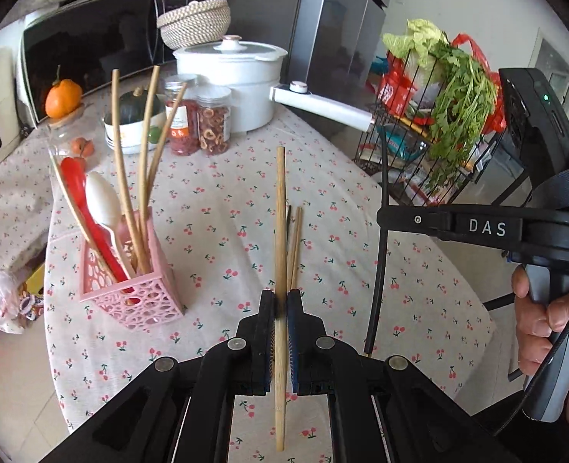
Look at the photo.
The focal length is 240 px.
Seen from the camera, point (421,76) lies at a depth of 349mm.
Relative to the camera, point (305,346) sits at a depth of 76mm.
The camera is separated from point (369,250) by 326mm.
